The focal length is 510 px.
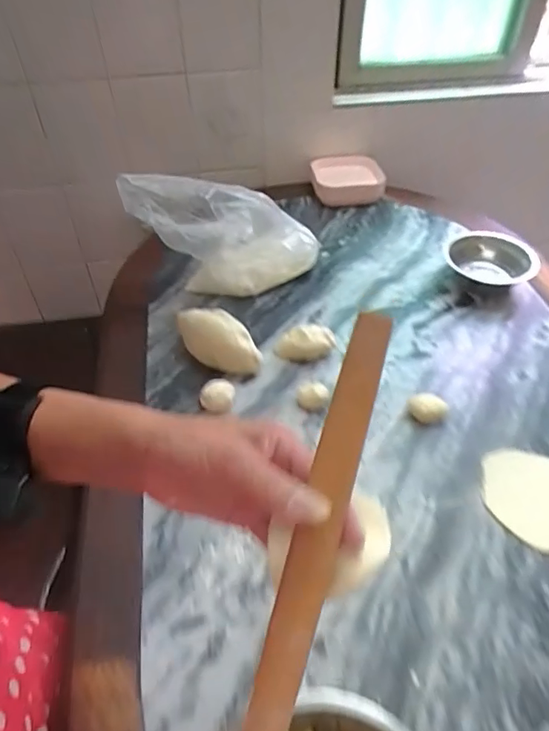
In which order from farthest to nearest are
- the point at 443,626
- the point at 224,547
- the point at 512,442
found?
the point at 512,442 → the point at 224,547 → the point at 443,626

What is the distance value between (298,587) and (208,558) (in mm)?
313

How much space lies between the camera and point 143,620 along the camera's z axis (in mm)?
517

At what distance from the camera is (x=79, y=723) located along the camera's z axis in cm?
45.8

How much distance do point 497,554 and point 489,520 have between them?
1.59 inches

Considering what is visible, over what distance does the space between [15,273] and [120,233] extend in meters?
0.339

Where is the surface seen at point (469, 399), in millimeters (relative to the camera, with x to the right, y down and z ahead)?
(282, 49, 733)

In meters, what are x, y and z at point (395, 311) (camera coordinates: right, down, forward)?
(0.212, -0.094, 0.885)

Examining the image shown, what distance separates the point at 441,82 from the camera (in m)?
1.238

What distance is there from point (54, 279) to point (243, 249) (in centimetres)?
77.6

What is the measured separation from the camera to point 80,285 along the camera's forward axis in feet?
4.606

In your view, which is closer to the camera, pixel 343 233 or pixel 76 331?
pixel 343 233

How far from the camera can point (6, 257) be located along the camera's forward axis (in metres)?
1.334

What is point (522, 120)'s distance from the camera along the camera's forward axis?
1.332m

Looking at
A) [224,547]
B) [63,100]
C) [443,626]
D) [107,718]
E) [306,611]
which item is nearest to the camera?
[306,611]

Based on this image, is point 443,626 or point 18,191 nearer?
point 443,626

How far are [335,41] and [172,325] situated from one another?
757 millimetres

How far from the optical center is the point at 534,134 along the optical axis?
1.385 meters

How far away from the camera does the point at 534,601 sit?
1.750 ft

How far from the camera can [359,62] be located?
116.3cm

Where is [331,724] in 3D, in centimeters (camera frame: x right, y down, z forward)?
(4.7, 29.7, 41.9)

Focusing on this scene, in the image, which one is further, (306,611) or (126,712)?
(126,712)

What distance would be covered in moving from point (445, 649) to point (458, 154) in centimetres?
127.8
